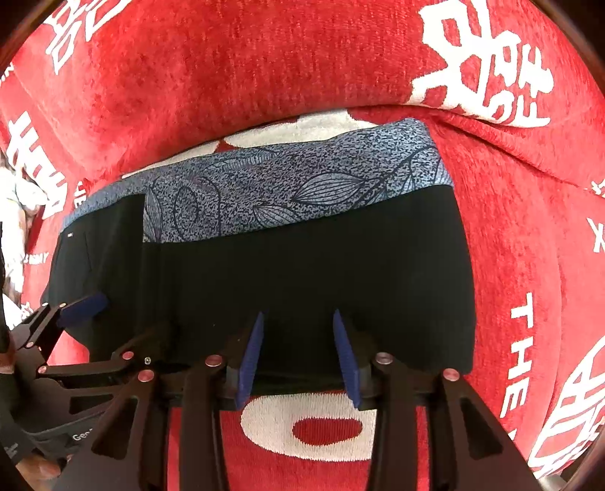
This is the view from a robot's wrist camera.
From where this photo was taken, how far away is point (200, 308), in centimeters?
15.7cm.
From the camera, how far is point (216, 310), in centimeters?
15.4cm.
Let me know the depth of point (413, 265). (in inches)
5.1in.
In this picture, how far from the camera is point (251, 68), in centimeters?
13.4cm.
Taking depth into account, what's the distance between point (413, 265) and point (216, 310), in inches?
5.3in.
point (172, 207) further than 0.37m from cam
No.
